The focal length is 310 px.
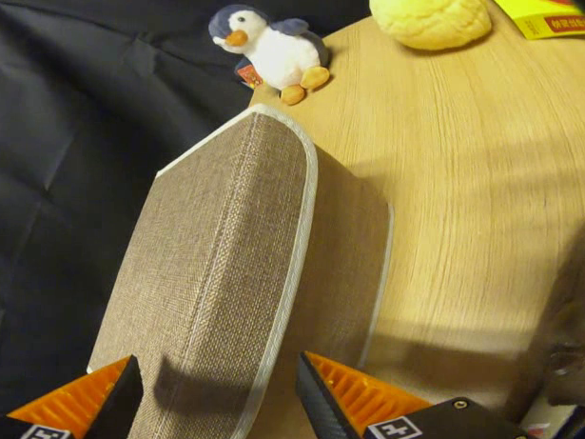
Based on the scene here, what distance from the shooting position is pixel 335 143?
1.351 ft

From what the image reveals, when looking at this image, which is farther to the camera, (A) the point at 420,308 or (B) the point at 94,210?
(B) the point at 94,210

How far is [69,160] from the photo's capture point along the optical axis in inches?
27.33

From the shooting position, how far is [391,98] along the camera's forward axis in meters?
0.366

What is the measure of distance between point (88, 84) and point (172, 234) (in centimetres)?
90.7

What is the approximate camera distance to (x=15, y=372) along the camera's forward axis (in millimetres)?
497

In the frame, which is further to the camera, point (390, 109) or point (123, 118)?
point (123, 118)

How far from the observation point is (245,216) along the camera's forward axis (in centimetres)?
16.2

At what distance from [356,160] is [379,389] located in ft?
1.022

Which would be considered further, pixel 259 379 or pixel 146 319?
pixel 146 319

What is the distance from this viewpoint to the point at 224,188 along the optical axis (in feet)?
0.566

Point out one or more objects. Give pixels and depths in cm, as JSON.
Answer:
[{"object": "plush penguin", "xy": [273, 51], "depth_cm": 44.5}, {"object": "storage box", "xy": [218, 278], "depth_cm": 14.5}, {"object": "table", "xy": [476, 154], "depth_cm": 25.4}]

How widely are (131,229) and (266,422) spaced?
78.0 cm

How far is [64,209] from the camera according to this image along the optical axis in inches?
26.54

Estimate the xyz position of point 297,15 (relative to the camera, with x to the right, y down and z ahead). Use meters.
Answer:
(0.050, -0.553, 0.597)

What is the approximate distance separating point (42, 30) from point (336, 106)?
0.976 metres

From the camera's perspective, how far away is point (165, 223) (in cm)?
22.0

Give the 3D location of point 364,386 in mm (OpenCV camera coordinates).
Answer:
(34, 75, 108)
